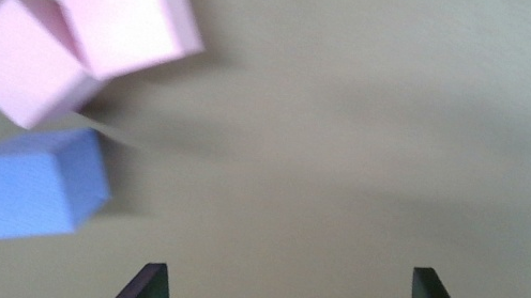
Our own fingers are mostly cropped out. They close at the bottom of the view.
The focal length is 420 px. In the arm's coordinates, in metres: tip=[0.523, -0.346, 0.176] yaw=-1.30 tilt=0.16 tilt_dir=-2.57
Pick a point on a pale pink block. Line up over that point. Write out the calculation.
Pale pink block: pixel (27, 68)
Going straight down, the gripper lands at: (293, 155)
Error right in the picture ≈ -0.162 m
Error up in the picture ≈ 0.080 m
Picture right, in the arm's axes = (cos(yaw), sin(yaw)) = (cos(-1.30), sin(-1.30)) = (0.267, -0.964)
Picture up, in the arm's axes = (-sin(yaw), cos(yaw)) = (0.964, 0.267)
Move = error right × picture right + error up × picture up = -0.162 × (0.267, -0.964) + 0.080 × (0.964, 0.267) = (0.034, 0.178) m
Goal = tip + move = (0.523, -0.346) + (0.034, 0.178) = (0.557, -0.168) m
Length of the move = √(0.034² + 0.178²) = 0.181 m
Lined up to begin with (within 0.02 m)? 0.181 ≥ 0.02, so no
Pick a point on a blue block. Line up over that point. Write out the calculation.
Blue block: pixel (39, 183)
Going straight down, the gripper lands at: (293, 155)
Error right in the picture ≈ -0.169 m
Error up in the picture ≈ 0.005 m, ignoring height (the point only appears below the landing spot because of the viewpoint)
Picture right, in the arm's axes = (cos(yaw), sin(yaw)) = (cos(-1.30), sin(-1.30)) = (0.267, -0.964)
Picture up, in the arm's axes = (-sin(yaw), cos(yaw)) = (0.964, 0.267)
Move = error right × picture right + error up × picture up = -0.169 × (0.267, -0.964) + 0.005 × (0.964, 0.267) = (-0.040, 0.164) m
Goal = tip + move = (0.523, -0.346) + (-0.040, 0.164) = (0.483, -0.182) m
Length of the move = √((-0.040)² + 0.164²) = 0.169 m
Lined up to begin with (within 0.02 m)? 0.169 ≥ 0.02, so no
